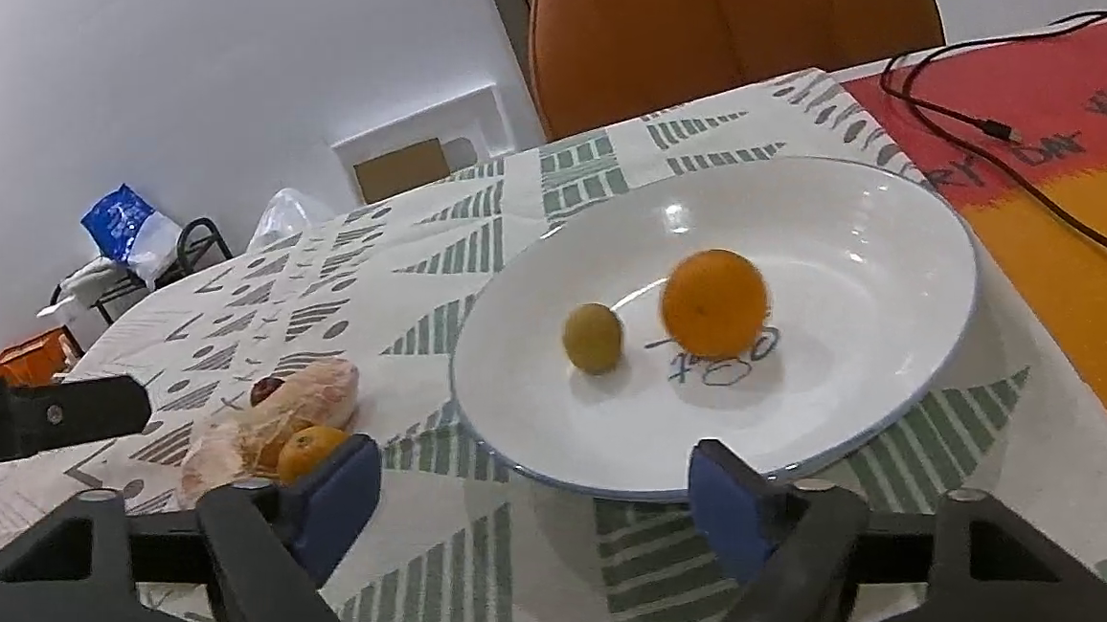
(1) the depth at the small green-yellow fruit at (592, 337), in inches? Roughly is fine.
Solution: approximately 11 in
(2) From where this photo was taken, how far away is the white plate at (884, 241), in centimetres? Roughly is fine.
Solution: approximately 27 cm
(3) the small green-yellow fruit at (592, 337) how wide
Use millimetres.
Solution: approximately 25 mm
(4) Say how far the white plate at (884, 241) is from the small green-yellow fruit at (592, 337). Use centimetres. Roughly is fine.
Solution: approximately 13 cm
